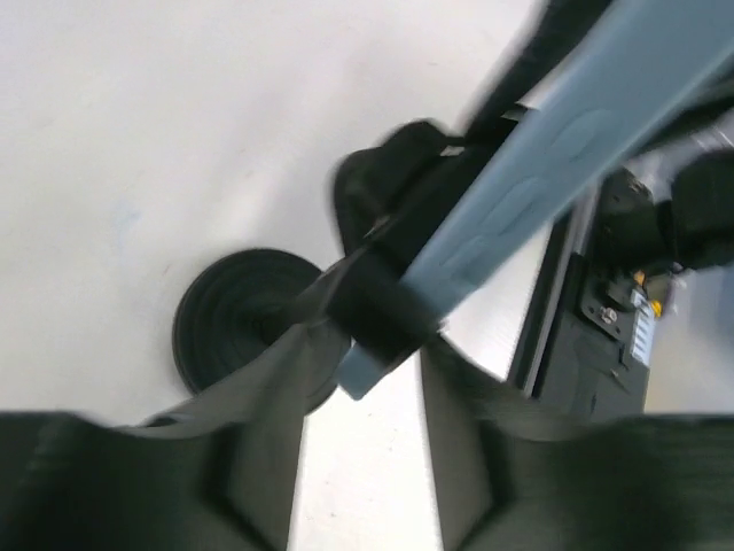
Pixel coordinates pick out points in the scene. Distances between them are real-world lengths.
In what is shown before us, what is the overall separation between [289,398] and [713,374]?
59.4cm

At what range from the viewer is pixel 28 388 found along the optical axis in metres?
0.23

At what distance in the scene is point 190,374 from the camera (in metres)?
0.25

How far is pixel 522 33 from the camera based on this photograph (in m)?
0.48

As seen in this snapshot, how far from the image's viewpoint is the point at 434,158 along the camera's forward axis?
12.3 centimetres

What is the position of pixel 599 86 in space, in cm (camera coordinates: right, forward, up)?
(4.1, 7.9, 3.5)

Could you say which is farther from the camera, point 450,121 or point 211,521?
point 450,121

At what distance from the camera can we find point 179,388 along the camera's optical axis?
0.26m

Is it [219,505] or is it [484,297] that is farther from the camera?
[484,297]

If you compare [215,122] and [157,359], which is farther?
[215,122]

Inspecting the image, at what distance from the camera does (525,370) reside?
15.40 inches

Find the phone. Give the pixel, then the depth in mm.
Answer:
(539, 185), 91 mm

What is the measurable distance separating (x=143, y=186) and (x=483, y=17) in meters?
0.38

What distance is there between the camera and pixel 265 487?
0.275 ft

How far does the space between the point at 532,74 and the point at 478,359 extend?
0.29 m

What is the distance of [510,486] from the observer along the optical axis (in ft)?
0.17

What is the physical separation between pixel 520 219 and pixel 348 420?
0.794ft

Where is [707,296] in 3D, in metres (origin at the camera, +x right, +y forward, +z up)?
(0.412, 0.544, -0.017)
